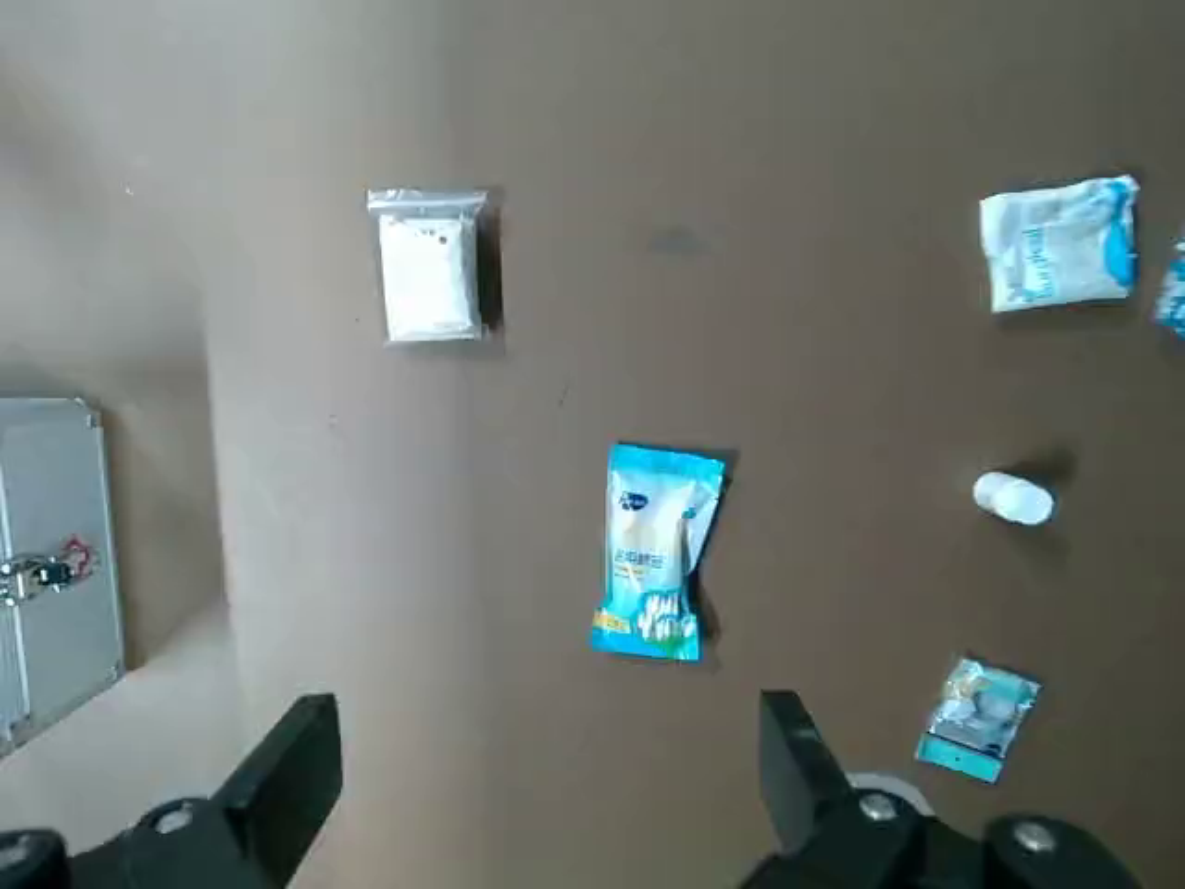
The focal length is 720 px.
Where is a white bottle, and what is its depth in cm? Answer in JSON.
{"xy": [1006, 495], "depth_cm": 55.1}
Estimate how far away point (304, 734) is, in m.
0.12
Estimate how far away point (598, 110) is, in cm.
55.6
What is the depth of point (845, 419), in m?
0.59
